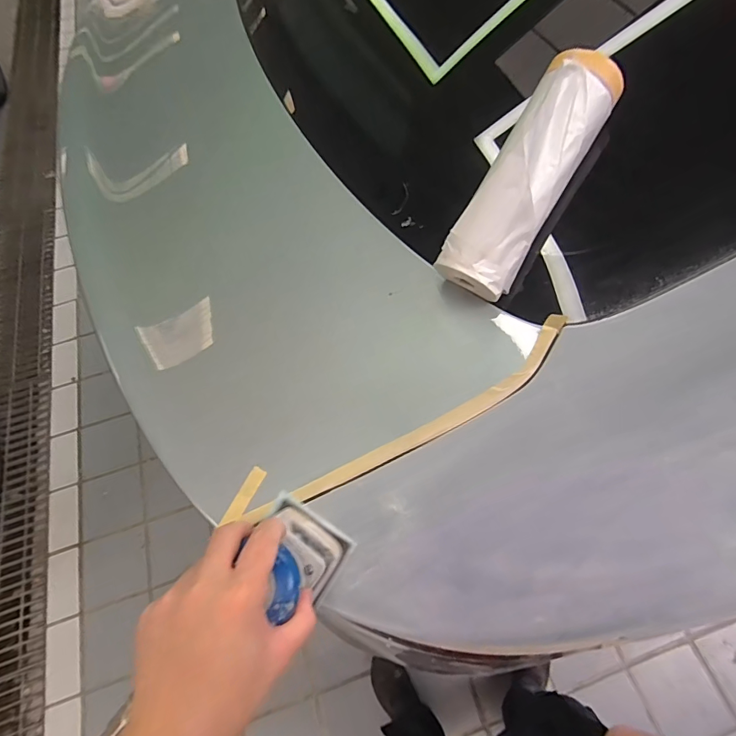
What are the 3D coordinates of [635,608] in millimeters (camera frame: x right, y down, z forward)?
(240, 215, 376)

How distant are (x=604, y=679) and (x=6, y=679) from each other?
1752 millimetres

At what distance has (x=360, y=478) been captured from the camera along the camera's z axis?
1.276 ft

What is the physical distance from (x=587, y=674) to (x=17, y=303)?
102.10 inches

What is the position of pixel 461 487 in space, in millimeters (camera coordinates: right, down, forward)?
(84, 106, 373)

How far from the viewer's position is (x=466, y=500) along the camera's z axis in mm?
373

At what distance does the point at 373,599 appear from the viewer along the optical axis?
1.259ft

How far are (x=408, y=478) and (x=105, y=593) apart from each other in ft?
4.823

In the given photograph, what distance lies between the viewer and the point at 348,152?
473mm

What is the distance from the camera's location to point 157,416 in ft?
1.431

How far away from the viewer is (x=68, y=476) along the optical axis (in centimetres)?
150.4

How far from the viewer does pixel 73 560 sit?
137.9cm

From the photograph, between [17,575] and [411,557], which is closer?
[411,557]

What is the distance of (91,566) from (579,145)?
1704 millimetres

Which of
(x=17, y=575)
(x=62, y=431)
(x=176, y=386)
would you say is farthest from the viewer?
(x=62, y=431)

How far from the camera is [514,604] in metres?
0.372

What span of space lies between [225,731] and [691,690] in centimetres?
150.5

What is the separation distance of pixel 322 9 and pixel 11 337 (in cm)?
194.7

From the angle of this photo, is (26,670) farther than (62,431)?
No

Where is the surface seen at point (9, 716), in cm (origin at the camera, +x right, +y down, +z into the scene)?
(-103.7, 101.1, 124.2)

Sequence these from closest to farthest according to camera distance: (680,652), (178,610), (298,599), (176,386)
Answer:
1. (178,610)
2. (298,599)
3. (176,386)
4. (680,652)

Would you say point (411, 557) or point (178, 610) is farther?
point (411, 557)

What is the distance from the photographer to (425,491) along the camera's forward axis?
14.81 inches
